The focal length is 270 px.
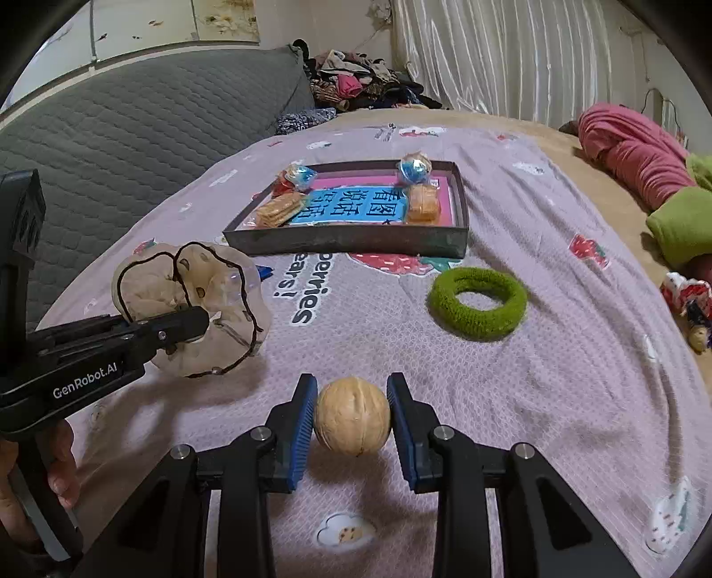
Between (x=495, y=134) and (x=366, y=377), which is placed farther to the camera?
(x=495, y=134)

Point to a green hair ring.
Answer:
(477, 307)

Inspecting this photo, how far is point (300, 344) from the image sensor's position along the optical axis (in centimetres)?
20.2

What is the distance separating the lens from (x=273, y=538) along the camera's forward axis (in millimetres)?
105

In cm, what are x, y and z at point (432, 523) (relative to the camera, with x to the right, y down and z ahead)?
(4.1, 11.1, 10.6)

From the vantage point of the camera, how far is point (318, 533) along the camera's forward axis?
0.11 m

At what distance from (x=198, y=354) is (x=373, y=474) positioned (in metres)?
0.12

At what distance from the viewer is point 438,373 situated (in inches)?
6.63

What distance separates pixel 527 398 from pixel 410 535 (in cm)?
11.0

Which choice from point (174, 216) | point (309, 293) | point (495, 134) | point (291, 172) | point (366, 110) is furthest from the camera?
point (366, 110)

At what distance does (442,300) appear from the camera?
0.631ft

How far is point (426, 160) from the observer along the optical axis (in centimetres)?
35.6

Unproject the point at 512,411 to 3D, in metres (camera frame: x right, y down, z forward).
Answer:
(0.099, 0.062, 0.141)

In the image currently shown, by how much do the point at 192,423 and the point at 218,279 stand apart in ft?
0.35

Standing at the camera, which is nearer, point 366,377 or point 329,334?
point 366,377

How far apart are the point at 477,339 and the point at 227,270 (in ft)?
0.57

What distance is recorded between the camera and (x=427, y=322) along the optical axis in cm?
19.9

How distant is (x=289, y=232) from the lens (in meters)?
0.30

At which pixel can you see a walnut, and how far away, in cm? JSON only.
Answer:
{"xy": [353, 416], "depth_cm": 9.4}
